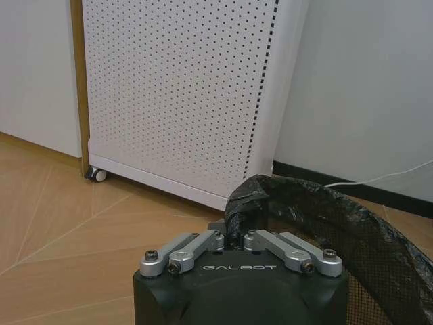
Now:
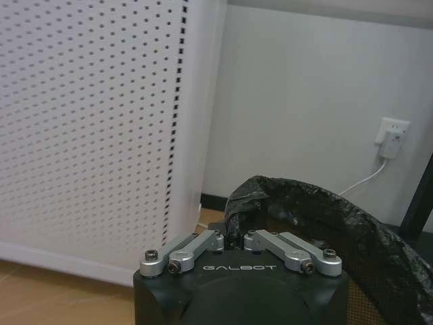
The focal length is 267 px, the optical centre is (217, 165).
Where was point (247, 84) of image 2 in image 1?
[324, 62]
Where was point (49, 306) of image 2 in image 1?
[158, 215]
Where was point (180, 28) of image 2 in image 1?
[274, 8]
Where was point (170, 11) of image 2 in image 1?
out of view
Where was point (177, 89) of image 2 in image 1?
[267, 55]
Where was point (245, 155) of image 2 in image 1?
[317, 128]
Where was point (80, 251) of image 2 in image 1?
[182, 178]
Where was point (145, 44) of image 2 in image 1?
[247, 21]
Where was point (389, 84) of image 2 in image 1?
out of view
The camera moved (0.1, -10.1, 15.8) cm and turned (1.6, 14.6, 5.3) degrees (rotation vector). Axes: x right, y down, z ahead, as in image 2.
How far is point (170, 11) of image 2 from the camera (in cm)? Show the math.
In image 1: out of view, so can't triangulate
Depth ≈ 38.4 cm
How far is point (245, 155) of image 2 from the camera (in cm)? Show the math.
In image 1: (317, 128)
Lens distortion: small
Corrected for the turn = (317, 128) rotated by (-1.6, -14.6, -5.3) degrees = (241, 132)
Parallax in y = 132 - 155 = -23 px
Pixels from centre = 132 - 165 = -33 px
Depth = (focal length · move down - pixels from centre · move ahead) / parallax = (267 · (-10.1) - (-33) · 15.8) / (-23) = (-2696.7 - (-521.4)) / (-23) = -2175.3 / (-23) = 94.6 cm
